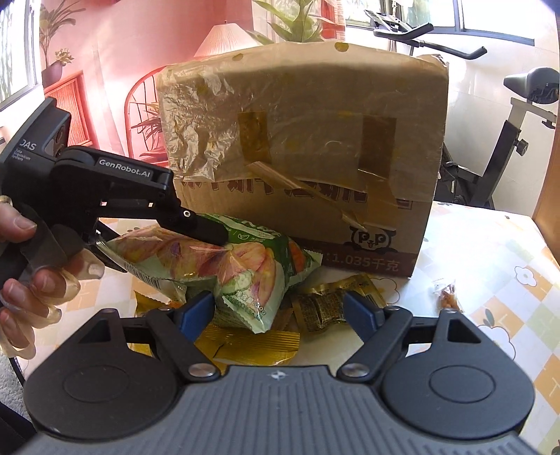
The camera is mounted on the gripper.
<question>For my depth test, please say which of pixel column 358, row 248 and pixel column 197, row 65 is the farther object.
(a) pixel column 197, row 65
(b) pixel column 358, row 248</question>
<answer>b</answer>
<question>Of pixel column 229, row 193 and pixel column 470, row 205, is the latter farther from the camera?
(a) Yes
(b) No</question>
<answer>a</answer>
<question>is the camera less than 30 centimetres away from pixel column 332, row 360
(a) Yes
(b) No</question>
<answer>a</answer>
